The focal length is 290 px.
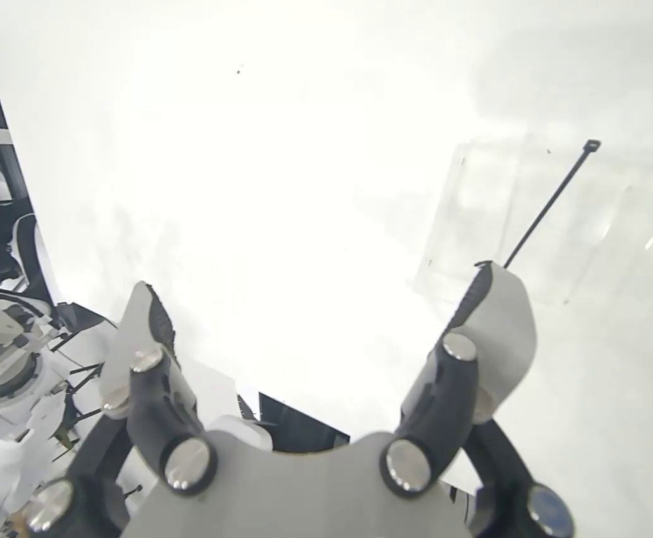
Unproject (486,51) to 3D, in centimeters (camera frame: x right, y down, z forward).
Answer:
(9.4, -12.8, 16.5)

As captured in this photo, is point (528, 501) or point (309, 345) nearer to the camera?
point (528, 501)

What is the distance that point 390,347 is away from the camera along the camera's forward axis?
0.265 m

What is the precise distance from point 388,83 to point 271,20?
10.9cm

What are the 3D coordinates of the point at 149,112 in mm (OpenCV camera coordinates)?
(-198, -175, 309)

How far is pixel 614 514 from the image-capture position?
0.693ft

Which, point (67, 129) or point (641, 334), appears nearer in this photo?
point (641, 334)

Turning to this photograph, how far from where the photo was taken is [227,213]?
12.12 inches

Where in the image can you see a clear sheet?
(469, 201)

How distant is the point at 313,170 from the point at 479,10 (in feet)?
0.471

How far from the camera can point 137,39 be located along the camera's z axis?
28.0 cm

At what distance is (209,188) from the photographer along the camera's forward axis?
308 mm

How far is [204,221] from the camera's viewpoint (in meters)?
0.330

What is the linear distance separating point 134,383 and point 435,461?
79 mm

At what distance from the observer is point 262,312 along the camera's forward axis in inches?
13.07

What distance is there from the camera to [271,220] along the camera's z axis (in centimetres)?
28.2

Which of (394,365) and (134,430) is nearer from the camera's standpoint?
(134,430)

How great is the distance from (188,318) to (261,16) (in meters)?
0.367
